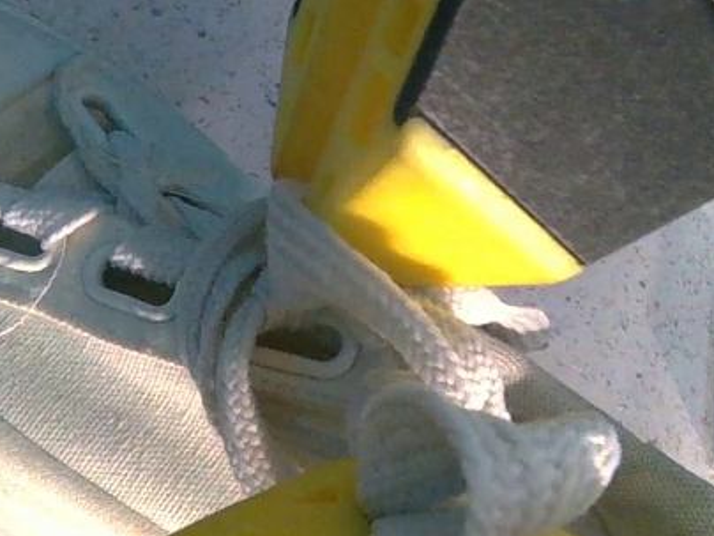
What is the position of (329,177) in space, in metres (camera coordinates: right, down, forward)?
(-0.004, -0.013, 0.098)

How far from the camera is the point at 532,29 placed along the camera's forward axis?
0.075 m

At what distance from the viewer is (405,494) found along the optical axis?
0.219ft

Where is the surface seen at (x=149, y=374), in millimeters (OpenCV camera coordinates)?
(-39, 20, 129)

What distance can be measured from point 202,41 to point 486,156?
7.76 inches

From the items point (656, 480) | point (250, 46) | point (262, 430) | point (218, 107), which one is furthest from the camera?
point (250, 46)

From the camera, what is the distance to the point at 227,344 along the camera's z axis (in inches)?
4.48

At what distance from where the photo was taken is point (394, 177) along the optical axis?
8.4 cm

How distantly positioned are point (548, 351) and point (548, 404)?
0.370 ft

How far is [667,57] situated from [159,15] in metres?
0.212

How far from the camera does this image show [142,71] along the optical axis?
0.234m

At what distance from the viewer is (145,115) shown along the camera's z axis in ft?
0.538

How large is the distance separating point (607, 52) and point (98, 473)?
0.114m

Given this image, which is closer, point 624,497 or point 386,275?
point 386,275

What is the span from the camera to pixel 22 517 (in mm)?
140

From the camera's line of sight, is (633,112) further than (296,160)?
No

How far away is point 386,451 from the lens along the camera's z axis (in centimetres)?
6.7
